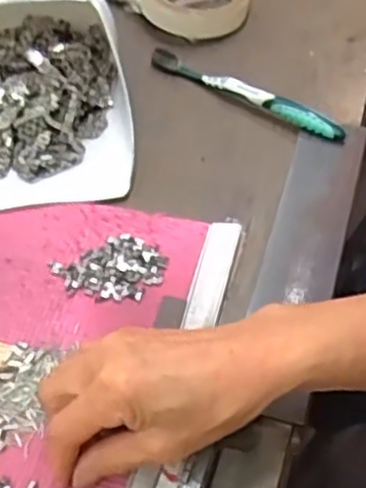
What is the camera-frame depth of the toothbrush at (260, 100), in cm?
56.5
